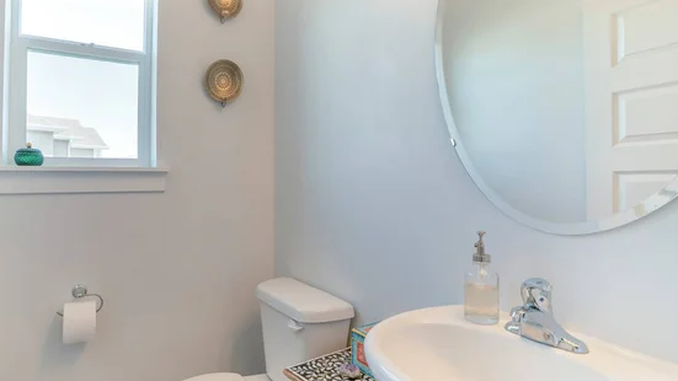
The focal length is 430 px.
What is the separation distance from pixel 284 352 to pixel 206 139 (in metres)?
0.96

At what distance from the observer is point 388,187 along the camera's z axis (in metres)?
1.30

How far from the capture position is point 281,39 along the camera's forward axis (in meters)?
1.98

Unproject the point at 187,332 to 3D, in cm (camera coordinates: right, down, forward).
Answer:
(-65, 61, 185)

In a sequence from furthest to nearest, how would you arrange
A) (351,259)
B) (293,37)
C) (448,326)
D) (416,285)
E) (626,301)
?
(293,37) → (351,259) → (416,285) → (448,326) → (626,301)

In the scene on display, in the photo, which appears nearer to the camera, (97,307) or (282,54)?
(97,307)

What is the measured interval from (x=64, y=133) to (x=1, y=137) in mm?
211

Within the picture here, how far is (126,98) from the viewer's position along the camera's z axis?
179 cm

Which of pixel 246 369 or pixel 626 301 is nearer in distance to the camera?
pixel 626 301

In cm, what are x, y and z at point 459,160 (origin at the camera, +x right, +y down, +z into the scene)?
(30, -7, 106)

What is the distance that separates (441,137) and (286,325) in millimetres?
854

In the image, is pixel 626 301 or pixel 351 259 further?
pixel 351 259

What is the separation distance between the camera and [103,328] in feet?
5.51

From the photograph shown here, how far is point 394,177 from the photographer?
127 cm

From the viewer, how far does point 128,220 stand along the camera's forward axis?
1.72 m

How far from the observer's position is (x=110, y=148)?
1755 millimetres

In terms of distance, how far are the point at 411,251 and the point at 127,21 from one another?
153 centimetres

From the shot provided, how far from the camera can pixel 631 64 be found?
723 millimetres

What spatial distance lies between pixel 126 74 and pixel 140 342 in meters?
1.12

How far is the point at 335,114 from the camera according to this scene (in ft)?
5.13

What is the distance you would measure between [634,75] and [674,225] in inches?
10.0

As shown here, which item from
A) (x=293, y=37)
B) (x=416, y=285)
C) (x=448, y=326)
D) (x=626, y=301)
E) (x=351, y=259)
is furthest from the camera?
(x=293, y=37)

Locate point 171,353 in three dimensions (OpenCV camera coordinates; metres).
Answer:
(-0.71, 0.69, 1.81)
